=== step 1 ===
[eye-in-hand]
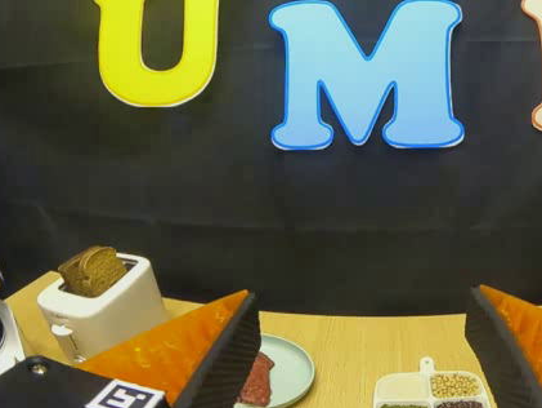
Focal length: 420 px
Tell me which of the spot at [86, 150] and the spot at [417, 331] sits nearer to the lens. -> the spot at [417, 331]
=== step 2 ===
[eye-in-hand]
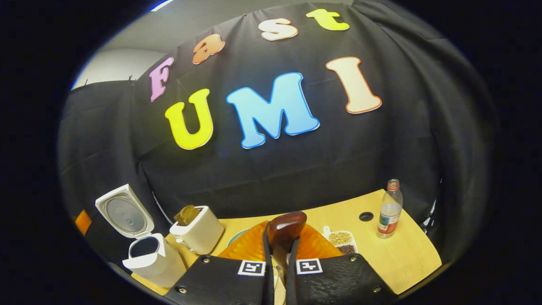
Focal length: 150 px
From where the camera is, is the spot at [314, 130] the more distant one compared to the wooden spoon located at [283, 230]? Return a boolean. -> true
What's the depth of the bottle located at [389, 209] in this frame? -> 25.2 cm
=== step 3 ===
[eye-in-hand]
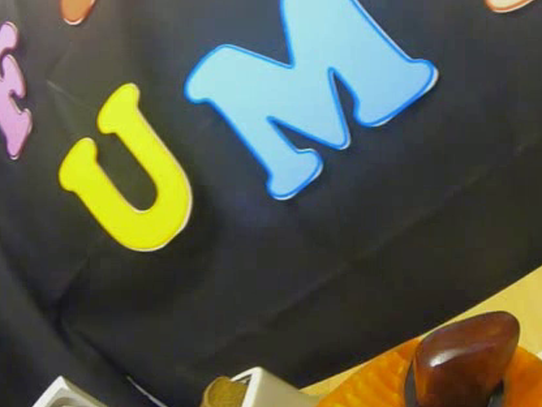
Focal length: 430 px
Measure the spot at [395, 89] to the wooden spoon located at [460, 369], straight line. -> 57.9 cm
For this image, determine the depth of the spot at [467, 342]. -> 8.4 cm
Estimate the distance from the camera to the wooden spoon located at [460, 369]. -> 8.4 cm
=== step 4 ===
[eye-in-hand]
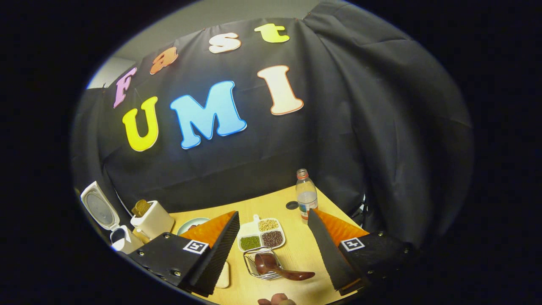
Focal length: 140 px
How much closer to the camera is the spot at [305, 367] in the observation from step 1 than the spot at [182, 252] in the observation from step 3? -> 21.5 cm
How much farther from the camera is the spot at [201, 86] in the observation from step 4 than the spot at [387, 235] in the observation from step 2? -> 27.7 cm
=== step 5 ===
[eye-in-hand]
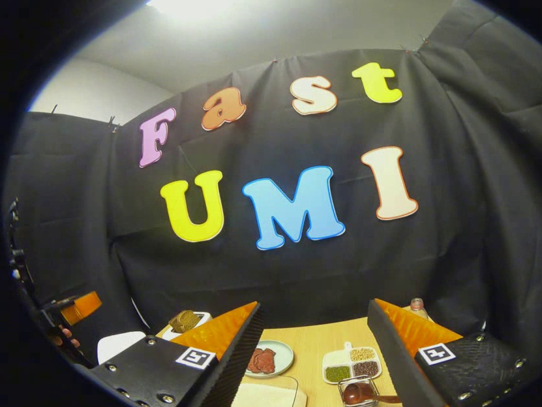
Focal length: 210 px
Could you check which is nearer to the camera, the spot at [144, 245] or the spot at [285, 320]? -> the spot at [285, 320]
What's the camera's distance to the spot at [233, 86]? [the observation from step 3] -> 68.9 cm
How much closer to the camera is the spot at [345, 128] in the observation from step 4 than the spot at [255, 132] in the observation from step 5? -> 21.3 cm
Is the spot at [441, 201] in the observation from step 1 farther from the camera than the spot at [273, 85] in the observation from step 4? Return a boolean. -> true
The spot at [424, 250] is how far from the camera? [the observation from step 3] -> 66.2 cm
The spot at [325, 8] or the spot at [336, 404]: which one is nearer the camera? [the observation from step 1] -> the spot at [336, 404]
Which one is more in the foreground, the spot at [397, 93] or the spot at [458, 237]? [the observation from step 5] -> the spot at [458, 237]
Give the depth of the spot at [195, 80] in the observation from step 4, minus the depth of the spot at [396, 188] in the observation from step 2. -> 27.6 cm
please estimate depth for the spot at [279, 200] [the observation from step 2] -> 68.9 cm
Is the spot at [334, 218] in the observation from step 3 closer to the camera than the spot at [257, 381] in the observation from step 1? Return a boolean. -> false
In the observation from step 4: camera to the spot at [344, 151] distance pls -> 63.8 cm
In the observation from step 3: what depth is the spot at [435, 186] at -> 61.6 cm
